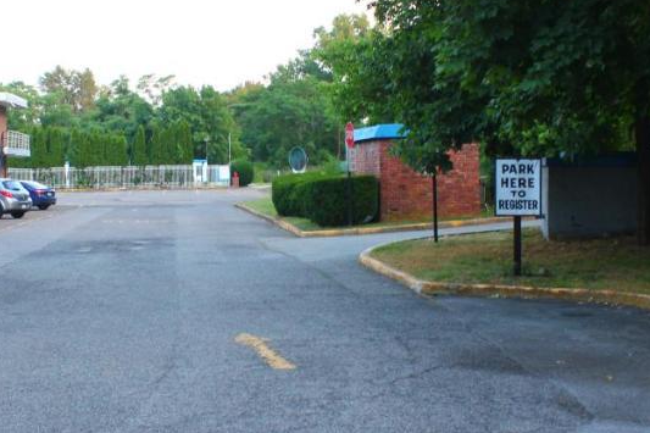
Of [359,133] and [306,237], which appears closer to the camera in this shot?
[306,237]

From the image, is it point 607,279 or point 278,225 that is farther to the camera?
point 278,225

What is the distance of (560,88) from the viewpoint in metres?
12.1

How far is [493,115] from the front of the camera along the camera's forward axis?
15.6 metres

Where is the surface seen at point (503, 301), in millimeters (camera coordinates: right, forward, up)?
(2340, 13593, -1129)

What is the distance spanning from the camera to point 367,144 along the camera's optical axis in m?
32.0

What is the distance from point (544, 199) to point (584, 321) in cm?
938

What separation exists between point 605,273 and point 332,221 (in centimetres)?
1508

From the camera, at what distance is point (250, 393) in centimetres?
760

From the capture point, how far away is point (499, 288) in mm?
14452

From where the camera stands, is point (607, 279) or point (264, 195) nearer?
point (607, 279)

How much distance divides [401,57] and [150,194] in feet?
179

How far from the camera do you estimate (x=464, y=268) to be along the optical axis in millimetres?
16521

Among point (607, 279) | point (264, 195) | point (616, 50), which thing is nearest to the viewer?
point (616, 50)

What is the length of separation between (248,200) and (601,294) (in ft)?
137

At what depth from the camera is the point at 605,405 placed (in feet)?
24.6

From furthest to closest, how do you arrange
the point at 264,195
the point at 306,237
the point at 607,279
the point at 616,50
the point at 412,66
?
the point at 264,195
the point at 306,237
the point at 412,66
the point at 607,279
the point at 616,50

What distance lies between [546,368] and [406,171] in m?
22.6

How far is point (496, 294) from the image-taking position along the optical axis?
46.9 feet

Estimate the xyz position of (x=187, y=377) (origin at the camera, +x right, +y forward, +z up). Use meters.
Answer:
(-1.12, 8.19, -1.31)

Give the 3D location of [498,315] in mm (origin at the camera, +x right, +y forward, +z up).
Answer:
(2056, 12278, -1180)

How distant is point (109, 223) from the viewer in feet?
111

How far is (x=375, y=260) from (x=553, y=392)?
1100 cm
